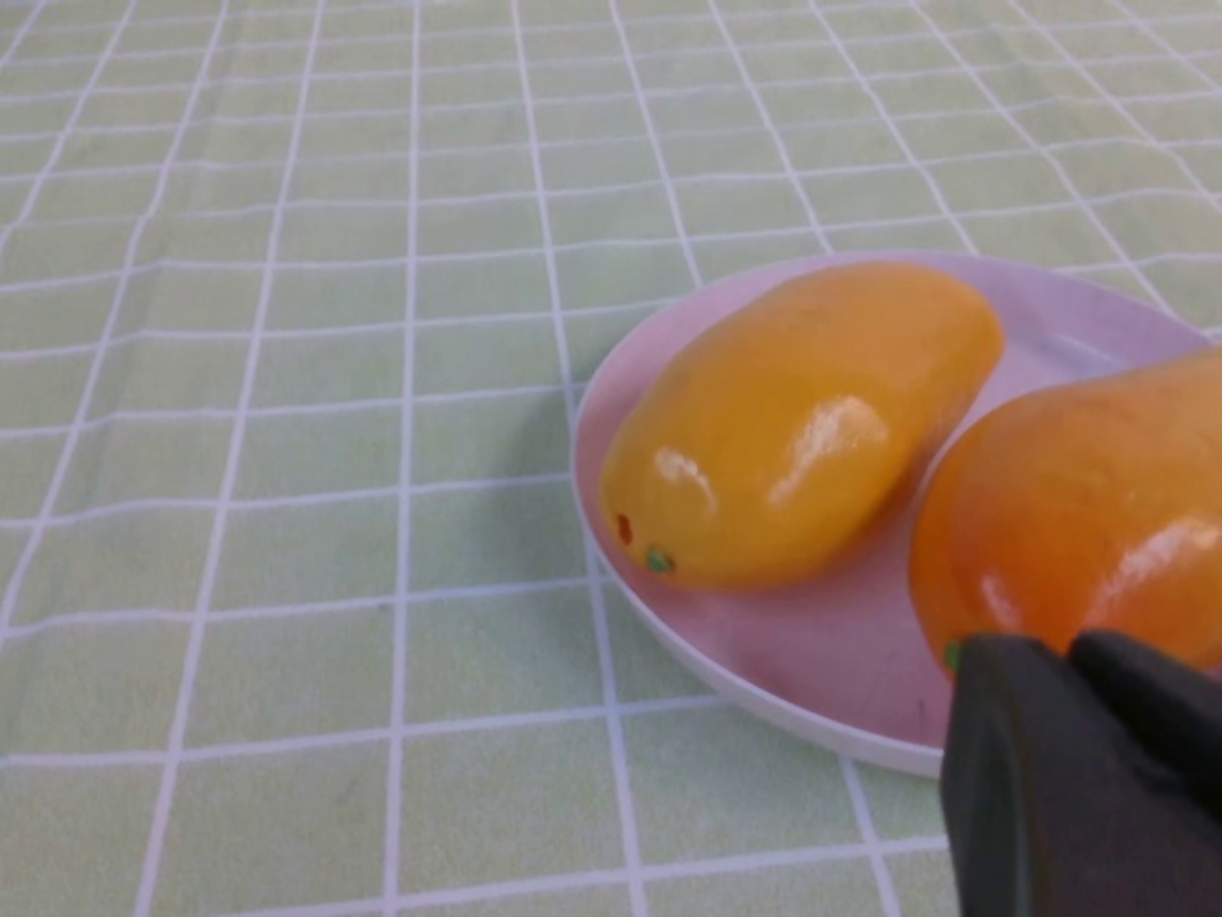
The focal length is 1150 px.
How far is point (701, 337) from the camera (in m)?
0.281
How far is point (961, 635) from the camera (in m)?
0.226
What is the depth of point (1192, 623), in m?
0.210
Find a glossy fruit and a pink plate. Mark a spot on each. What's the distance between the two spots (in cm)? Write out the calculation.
Glossy fruit: at (778, 440), depth ≈ 24.7 cm
Pink plate: at (829, 660), depth ≈ 26.5 cm
Offset across the image ≈ 5.2 cm
Depth offset = 26.5 - 24.7 = 1.8 cm
Distance = √(offset across the image² + depth offset²) = √(5.2² + 1.8²) = 5.5 cm
